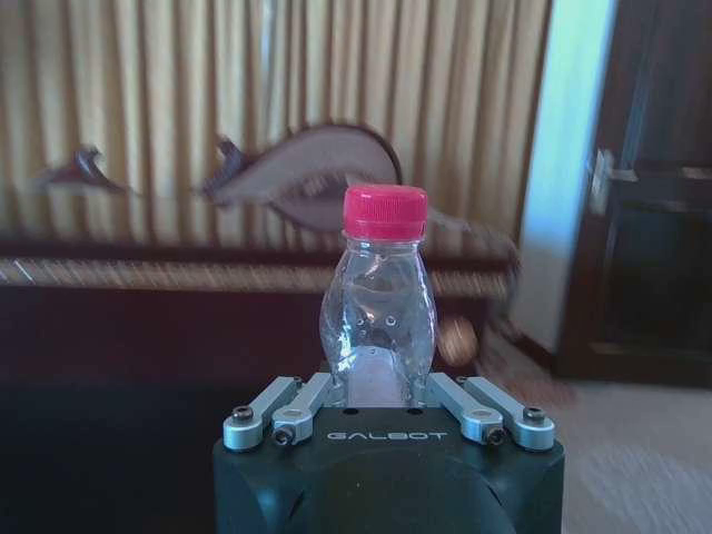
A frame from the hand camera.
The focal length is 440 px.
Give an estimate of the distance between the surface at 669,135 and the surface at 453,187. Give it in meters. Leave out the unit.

1.14

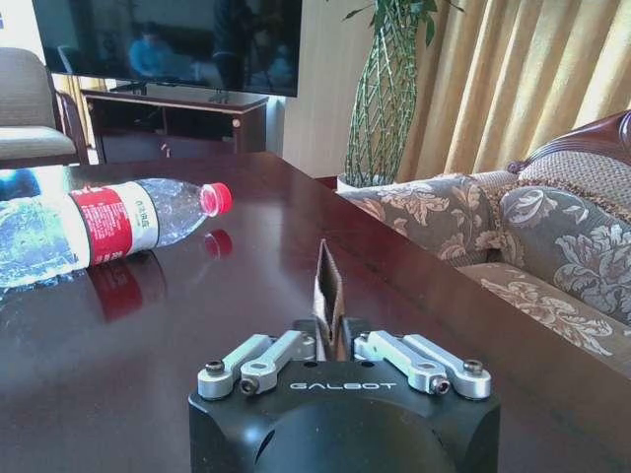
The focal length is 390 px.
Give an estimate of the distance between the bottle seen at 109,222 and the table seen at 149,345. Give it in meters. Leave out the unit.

0.11

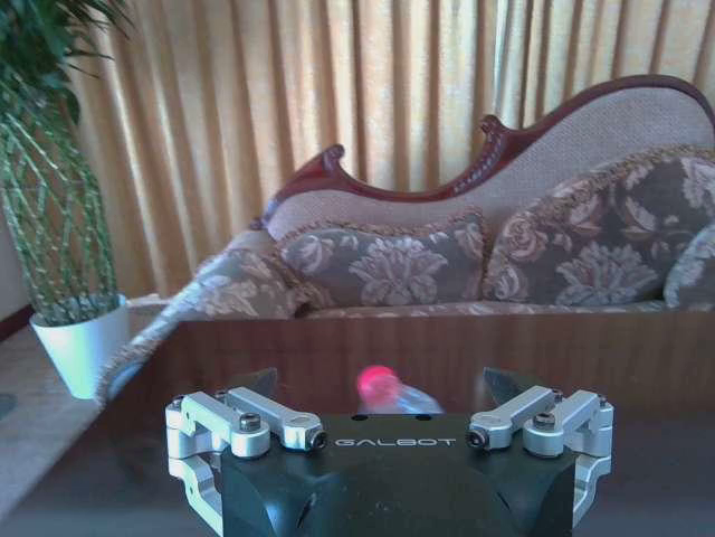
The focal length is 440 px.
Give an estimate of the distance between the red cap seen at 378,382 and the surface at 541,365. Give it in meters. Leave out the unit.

0.18

